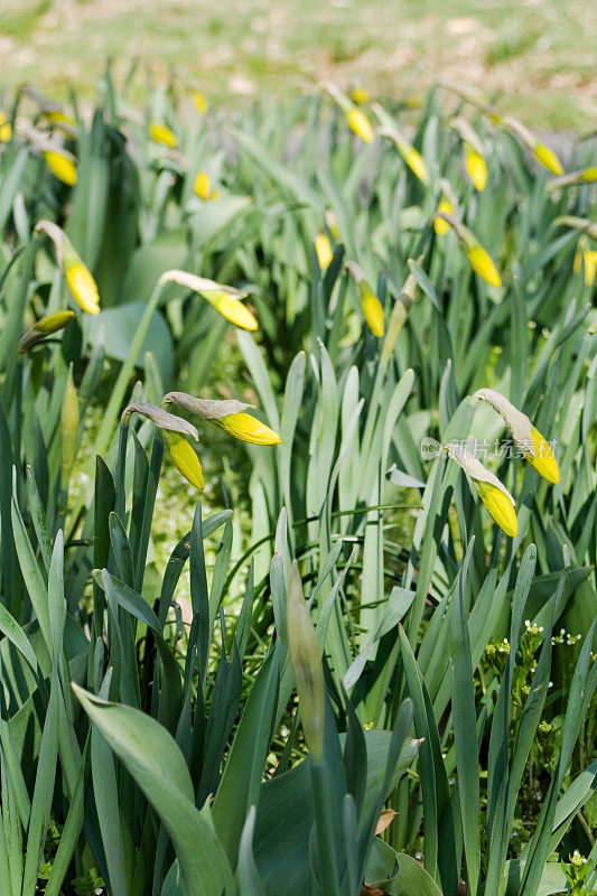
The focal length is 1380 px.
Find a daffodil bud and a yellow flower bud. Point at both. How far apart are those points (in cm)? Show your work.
Daffodil bud: at (307, 665), depth ≈ 66.7 cm
Yellow flower bud: at (68, 427), depth ≈ 102.1 cm
Offset in the image plane ≈ 21.2 cm
Depth offset = 102.1 − 66.7 = 35.4 cm
Straight-line distance = √(offset in the image plane² + depth offset²) = √(21.2² + 35.4²) = 41.3 cm
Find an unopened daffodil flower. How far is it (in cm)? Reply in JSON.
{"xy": [215, 297], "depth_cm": 99.2}
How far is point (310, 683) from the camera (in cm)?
66.9
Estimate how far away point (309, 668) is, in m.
0.667
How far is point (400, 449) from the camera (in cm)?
113.7
